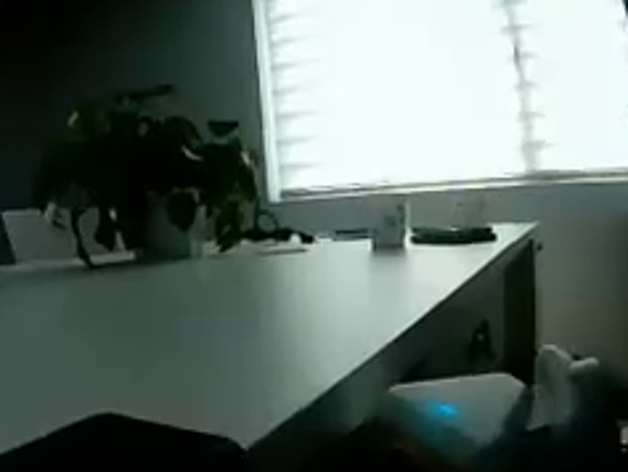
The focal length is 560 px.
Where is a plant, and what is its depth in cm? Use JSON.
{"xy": [125, 157], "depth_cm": 94.9}
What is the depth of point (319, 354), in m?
0.237
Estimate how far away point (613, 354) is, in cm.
181.4
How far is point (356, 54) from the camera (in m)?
2.360
